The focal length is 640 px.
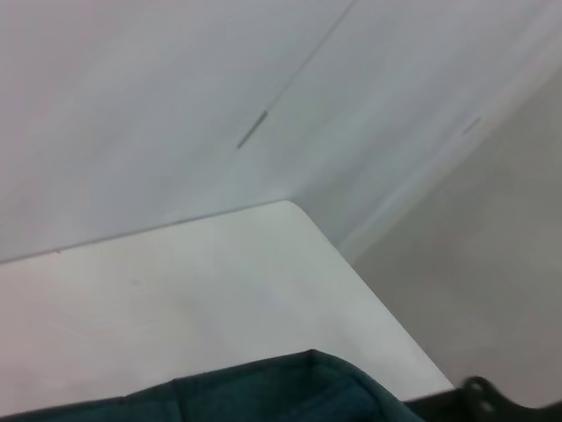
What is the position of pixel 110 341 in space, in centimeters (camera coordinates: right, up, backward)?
(-12.7, -9.7, -47.6)

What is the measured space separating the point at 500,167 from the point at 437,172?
0.769ft

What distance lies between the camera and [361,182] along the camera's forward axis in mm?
1027

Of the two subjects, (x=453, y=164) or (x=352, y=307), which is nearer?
(x=352, y=307)

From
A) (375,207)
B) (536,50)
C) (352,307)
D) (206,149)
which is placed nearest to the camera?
(206,149)

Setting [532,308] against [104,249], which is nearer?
[104,249]

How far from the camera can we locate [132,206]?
0.528 meters

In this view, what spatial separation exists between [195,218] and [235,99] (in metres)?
0.187

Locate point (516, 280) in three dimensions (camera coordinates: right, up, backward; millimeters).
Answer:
(624, -185, -1693)

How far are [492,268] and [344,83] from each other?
4.056 feet

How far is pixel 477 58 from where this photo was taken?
0.883 metres

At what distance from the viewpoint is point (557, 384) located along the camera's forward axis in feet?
5.532

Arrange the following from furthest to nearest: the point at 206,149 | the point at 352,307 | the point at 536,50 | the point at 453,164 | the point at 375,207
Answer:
the point at 453,164, the point at 375,207, the point at 536,50, the point at 352,307, the point at 206,149

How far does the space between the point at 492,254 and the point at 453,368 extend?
0.359 metres

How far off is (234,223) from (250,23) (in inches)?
11.96

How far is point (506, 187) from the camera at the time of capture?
5.466ft

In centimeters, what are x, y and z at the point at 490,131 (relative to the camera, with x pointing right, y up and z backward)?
(52.7, 20.0, -162.1)

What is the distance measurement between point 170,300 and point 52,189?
162 millimetres

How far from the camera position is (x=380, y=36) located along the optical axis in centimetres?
59.1

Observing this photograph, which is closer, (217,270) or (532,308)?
(217,270)

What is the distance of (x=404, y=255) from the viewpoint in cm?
183.2

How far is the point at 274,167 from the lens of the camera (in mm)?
683

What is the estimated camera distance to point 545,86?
1.587 m
